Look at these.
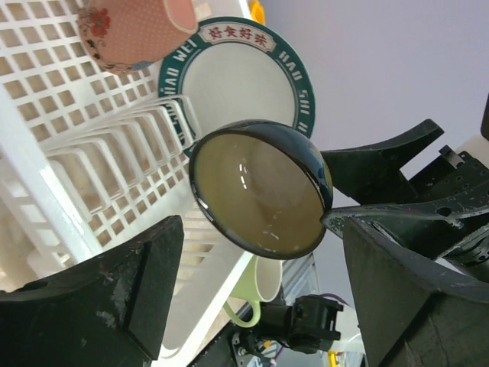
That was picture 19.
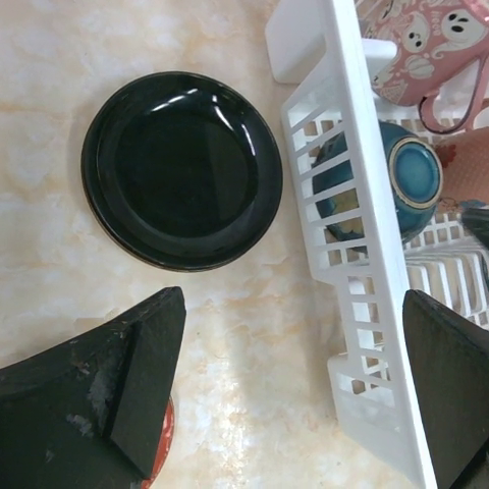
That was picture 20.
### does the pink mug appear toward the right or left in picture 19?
left

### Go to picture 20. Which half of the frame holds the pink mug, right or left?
right

